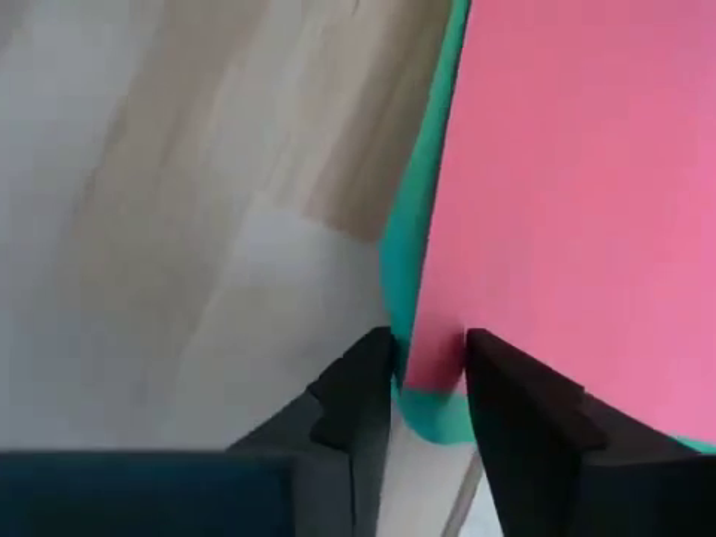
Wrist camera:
<question>The distance from the gripper fingertips to the pink sheet located at (657, 142) is what in cm?</question>
<answer>9.5 centimetres.</answer>
